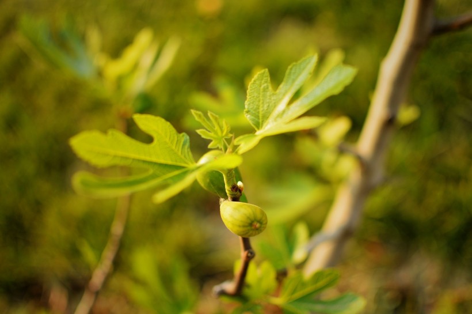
What depth does the camera see the small green leaf near (280, 104) at?
a) 67 cm b) 33 cm c) 138 cm
Answer: b) 33 cm
Estimate the distance from the camera to the young fig leaf near (139, 154).
a) 118 cm b) 76 cm c) 31 cm d) 49 cm
Answer: c) 31 cm
which is nearer, point (271, 95) or point (415, 2)
a) point (415, 2) b) point (271, 95)
Answer: b) point (271, 95)
depth from camera for the unripe green fig near (243, 218)
a) 237 cm b) 30 cm c) 119 cm d) 60 cm
Answer: b) 30 cm
